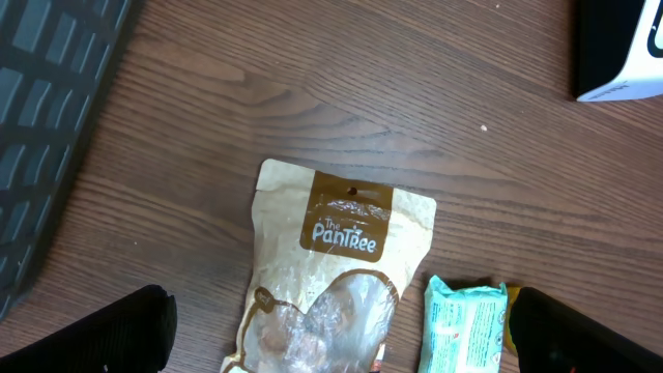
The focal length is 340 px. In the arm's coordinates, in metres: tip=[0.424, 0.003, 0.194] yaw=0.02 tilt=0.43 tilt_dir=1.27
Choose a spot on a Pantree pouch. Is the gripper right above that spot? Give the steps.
Pantree pouch: pixel (344, 229)
Spot straight below the gripper: (299, 219)
Error right in the picture ≈ 0.035 m
Error up in the picture ≈ -0.008 m
Picture right, in the arm's axes = (cos(yaw), sin(yaw)) = (cos(0.02), sin(0.02)) = (1.000, 0.020)
Picture up, in the arm's axes = (-sin(yaw), cos(yaw)) = (-0.020, 1.000)
Move = error right × picture right + error up × picture up = 0.035 × (1.000, 0.020) + (-0.008) × (-0.020, 1.000) = (0.035, -0.007) m
Goal = tip + move = (0.424, 0.003) + (0.035, -0.007) = (0.459, -0.004) m
Length of the move = √(0.035² + (-0.007)²) = 0.036 m
Lined up (within 0.02 m)? 0.036 ≥ 0.02, so no
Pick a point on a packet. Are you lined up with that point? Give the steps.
Packet: pixel (466, 312)
Spot straight below the gripper: (299, 219)
Error right in the picture ≈ 0.143 m
Error up in the picture ≈ -0.082 m
Picture right, in the arm's axes = (cos(yaw), sin(yaw)) = (cos(0.02), sin(0.02)) = (1.000, 0.020)
Picture up, in the arm's axes = (-sin(yaw), cos(yaw)) = (-0.020, 1.000)
Move = error right × picture right + error up × picture up = 0.143 × (1.000, 0.020) + (-0.082) × (-0.020, 1.000) = (0.145, -0.079) m
Goal = tip + move = (0.424, 0.003) + (0.145, -0.079) = (0.569, -0.076) m
Length of the move = √(0.145² + (-0.079)²) = 0.165 m
Lined up (within 0.02 m)? 0.165 ≥ 0.02, so no
